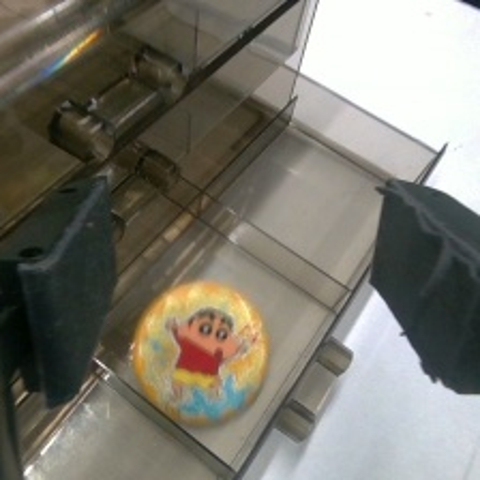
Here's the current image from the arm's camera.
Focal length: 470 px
How far away does the round badge sit from the point where this was shot?
A. 72.3 centimetres
B. 43.6 centimetres
C. 26.3 centimetres
D. 15.9 centimetres
Answer: D.
The round badge less wide than 3 centimetres?
A. No
B. Yes
Answer: A.
